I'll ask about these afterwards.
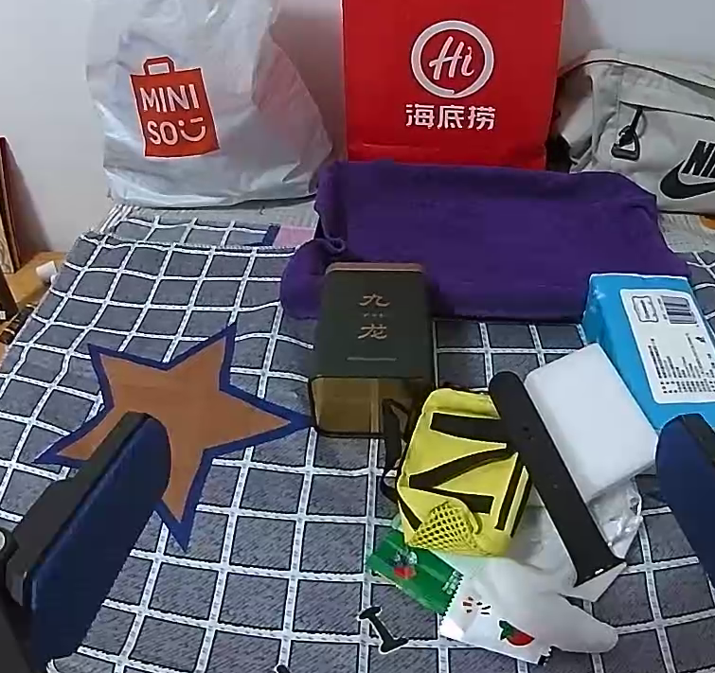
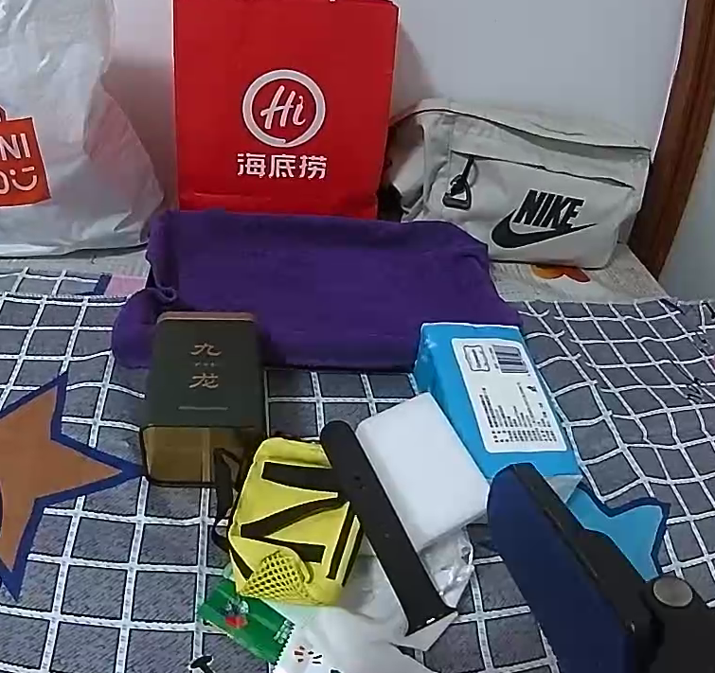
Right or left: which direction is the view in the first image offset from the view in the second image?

Left.

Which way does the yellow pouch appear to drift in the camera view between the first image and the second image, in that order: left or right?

Left.

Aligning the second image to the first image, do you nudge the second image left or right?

Right.

